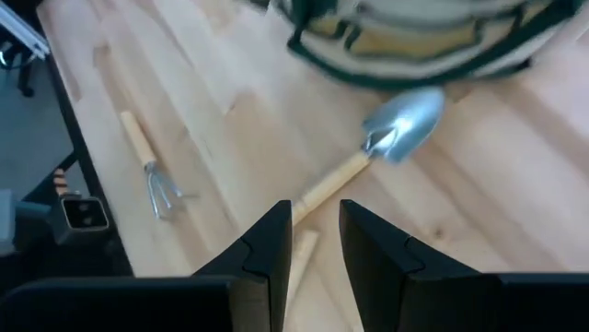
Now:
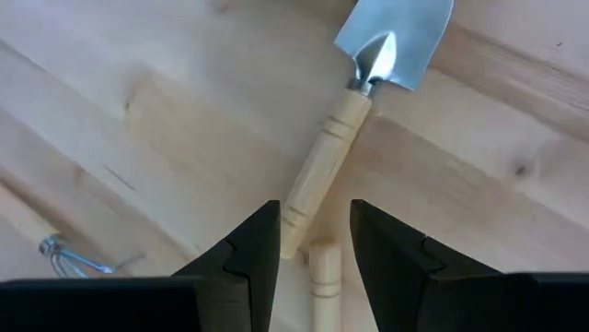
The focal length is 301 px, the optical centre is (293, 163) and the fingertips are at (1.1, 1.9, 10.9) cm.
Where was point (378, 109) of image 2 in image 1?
[372, 168]
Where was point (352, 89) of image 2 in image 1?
[361, 150]
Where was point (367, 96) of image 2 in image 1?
[368, 157]
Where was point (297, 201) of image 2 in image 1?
[306, 198]
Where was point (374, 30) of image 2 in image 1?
[387, 123]
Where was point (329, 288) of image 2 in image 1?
[303, 253]
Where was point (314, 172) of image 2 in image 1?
[320, 186]
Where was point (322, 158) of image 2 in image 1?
[329, 181]
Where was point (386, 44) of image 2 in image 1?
[392, 133]
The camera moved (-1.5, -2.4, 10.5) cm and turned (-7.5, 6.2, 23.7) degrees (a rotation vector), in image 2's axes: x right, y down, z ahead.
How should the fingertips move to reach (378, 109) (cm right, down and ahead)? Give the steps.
Same point in image 1: (372, 168)
Lens distortion: small
Without the rotation = (372, 168) rotated by (7.5, -6.2, -23.7) degrees = (327, 104)
Disparity in x = 327 − 378 = -51 px
Pixels from centre = 327 − 293 = 34 px
Depth = (focal length × move right − pixels from centre × move ahead) ÷ disparity = (301 × (-1.5) − 34 × 10.5) ÷ (-51) = (-451.5 − 357) ÷ (-51) = -808.5 ÷ (-51) = 15.9 cm
Right of the camera = (x − centre x) × depth ÷ focal length = (378 − 293) × 15.9 ÷ 301 = 4.5 cm
Down from the camera = (y − centre y) × depth ÷ focal length = (109 − 163) × 15.9 ÷ 301 = -2.9 cm
From the fingertips = (right, down, depth) − fingertips = (4.5, -2.9, 15.9) − (1.1, 1.9, 10.9) = (3.4, -4.8, 5.0) cm
Between the fingers? no
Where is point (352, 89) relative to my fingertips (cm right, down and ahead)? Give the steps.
Same point in image 1: (361, 150)
Lens distortion: small
Without the rotation = (361, 150) rotated by (7.5, -6.2, -23.7) degrees = (310, 92)
Disparity in x = 310 − 352 = -42 px
Pixels from centre = 310 − 293 = 17 px
Depth = (focal length × move right − pixels from centre × move ahead) ÷ disparity = (301 × (-1.5) − 17 × 10.5) ÷ (-42) = (-451.5 − 178.5) ÷ (-42) = -630 ÷ (-42) = 15.0 cm
Right of the camera = (x − centre x) × depth ÷ focal length = (352 − 293) × 15.0 ÷ 301 = 2.9 cm
Down from the camera = (y − centre y) × depth ÷ focal length = (89 − 163) × 15.0 ÷ 301 = -3.7 cm
From the fingertips = (right, down, depth) − fingertips = (2.9, -3.7, 15.0) − (1.1, 1.9, 10.9) = (1.8, -5.6, 4.1) cm
Between the fingers? no
